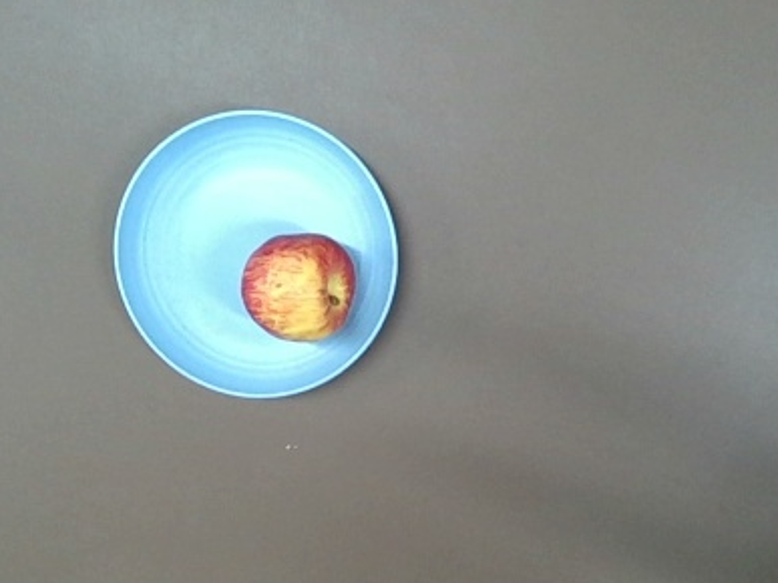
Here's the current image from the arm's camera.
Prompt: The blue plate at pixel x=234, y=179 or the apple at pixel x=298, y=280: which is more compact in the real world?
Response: The apple

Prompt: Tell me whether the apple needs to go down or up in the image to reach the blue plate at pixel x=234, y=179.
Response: Up

